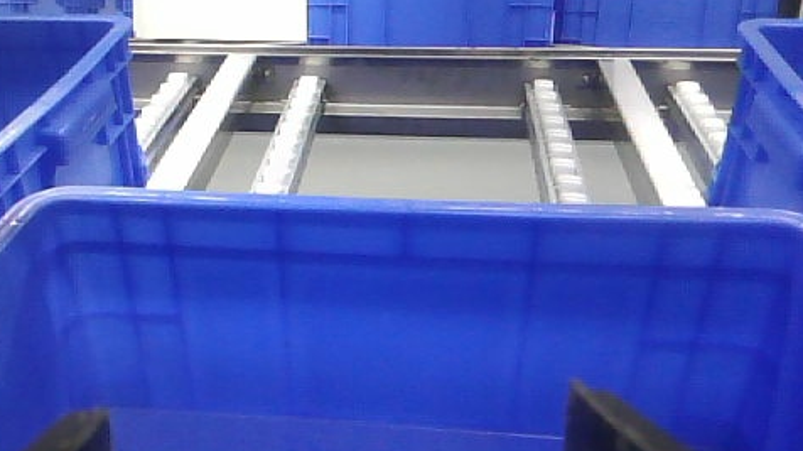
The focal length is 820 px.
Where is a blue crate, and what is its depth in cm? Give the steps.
Pixel: (463, 0)
Edge pixels: (308, 2), (552, 0)
Apparent span = √((552 − 308)² + (2 − 0)²) = 244 px
Actual span ≈ 39.1 cm
Distance = focal length × actual span ÷ apparent span = 820 × 39.1 ÷ 244 = 131.4 cm
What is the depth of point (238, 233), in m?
0.454
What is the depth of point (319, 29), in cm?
137.2
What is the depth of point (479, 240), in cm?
43.6
